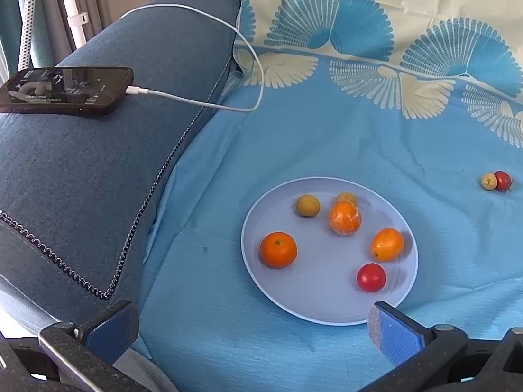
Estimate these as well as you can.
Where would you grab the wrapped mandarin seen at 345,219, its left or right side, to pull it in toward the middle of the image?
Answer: Left
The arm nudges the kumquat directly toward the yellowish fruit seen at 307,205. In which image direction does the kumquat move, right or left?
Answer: Left
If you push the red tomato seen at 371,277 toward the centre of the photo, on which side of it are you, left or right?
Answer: Right
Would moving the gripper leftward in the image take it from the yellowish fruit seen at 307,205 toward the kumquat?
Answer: No
